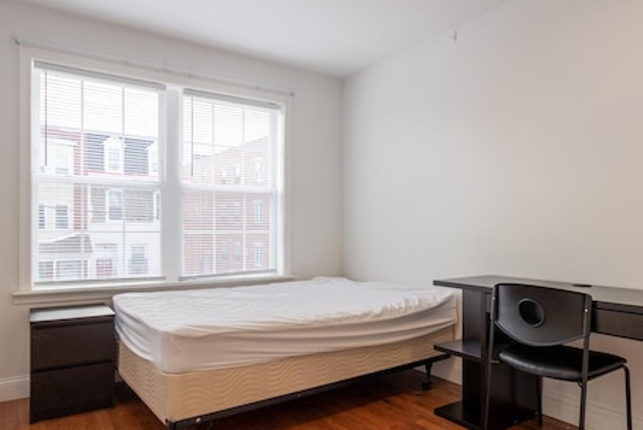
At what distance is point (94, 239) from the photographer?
10.3 feet

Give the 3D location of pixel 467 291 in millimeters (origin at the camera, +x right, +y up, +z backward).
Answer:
(853, -447, -2672)

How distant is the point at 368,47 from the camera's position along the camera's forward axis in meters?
3.59

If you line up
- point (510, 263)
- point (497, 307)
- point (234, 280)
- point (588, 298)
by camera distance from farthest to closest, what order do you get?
1. point (234, 280)
2. point (510, 263)
3. point (497, 307)
4. point (588, 298)

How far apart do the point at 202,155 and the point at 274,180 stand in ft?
2.25

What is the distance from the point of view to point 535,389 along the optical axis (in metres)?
2.59

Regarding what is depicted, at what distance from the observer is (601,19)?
240cm

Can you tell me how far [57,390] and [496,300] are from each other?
238 centimetres

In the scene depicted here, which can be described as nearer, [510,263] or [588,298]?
[588,298]

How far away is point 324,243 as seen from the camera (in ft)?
13.8

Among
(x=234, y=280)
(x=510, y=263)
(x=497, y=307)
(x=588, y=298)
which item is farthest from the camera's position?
(x=234, y=280)

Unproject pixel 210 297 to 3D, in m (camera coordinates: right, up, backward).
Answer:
(-0.72, -0.54, -3.01)

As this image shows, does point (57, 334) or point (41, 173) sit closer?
point (57, 334)

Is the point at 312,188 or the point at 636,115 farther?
the point at 312,188

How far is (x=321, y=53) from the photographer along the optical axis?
3704 millimetres

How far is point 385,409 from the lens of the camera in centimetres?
269

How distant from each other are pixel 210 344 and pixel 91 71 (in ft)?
6.96

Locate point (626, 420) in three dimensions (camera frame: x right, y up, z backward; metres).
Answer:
(1.50, -1.01, -2.25)

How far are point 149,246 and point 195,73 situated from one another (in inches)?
52.9

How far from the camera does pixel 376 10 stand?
2992mm

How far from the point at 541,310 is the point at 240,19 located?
2.54 meters

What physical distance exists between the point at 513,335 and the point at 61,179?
286 cm

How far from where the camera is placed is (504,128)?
2.88m
